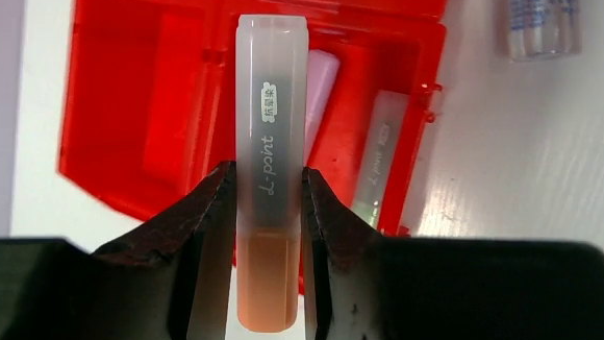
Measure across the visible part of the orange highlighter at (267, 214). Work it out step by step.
Actual size ≈ 11.5 cm
Opposite edges: (264, 332), (273, 16)
Apparent size = √((273 − 264)² + (332 − 16)²) = 316 px
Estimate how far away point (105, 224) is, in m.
0.390
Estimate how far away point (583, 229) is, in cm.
22.4
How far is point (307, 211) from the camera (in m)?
0.110
